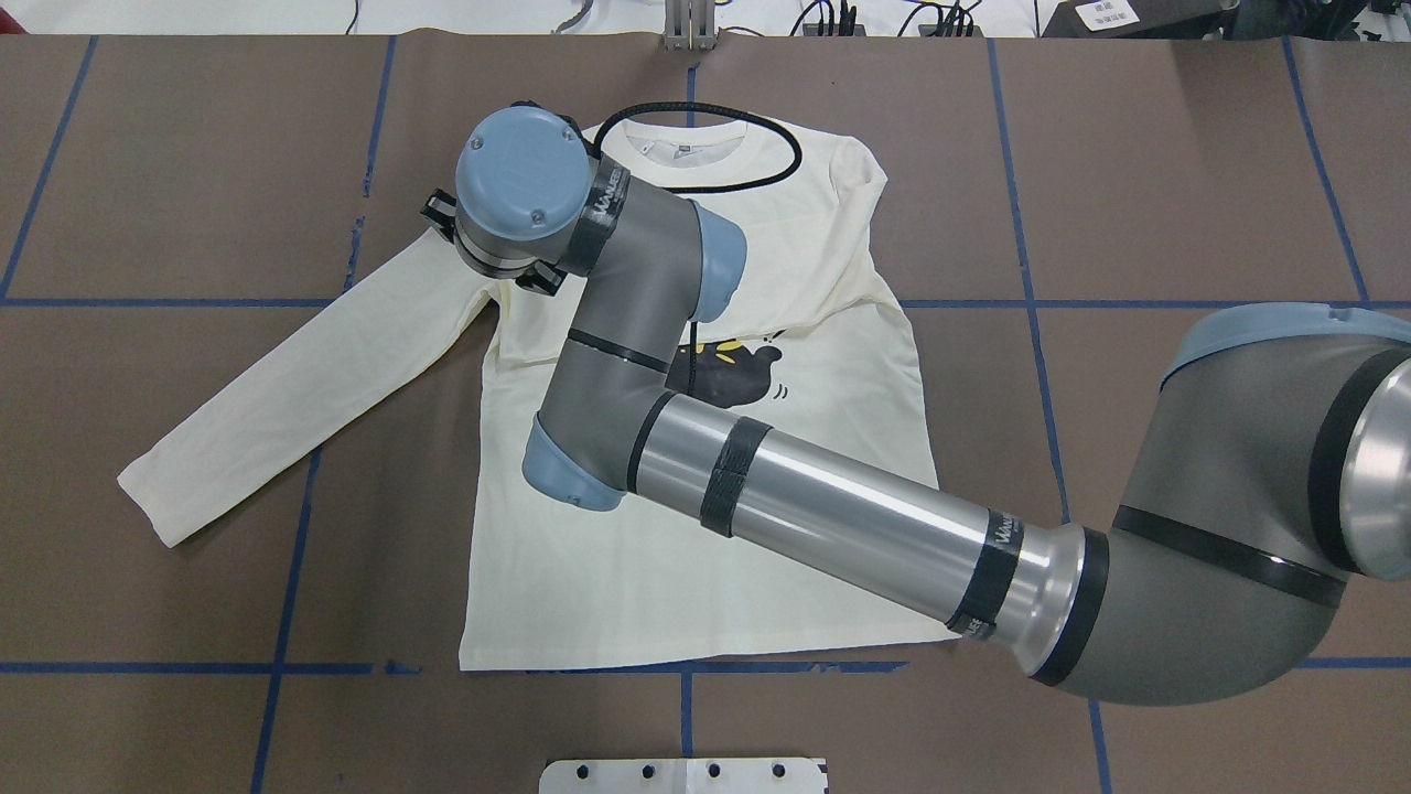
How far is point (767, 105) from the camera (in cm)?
101.0
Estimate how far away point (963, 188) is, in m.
0.97
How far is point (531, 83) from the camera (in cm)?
101.9
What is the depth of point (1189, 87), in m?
1.02
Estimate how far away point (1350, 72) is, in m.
1.03
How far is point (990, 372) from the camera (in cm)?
87.5
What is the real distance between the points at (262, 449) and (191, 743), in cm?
29.0
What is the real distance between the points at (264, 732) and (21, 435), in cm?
42.9
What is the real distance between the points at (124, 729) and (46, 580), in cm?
17.4
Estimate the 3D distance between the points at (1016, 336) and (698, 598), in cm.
47.0
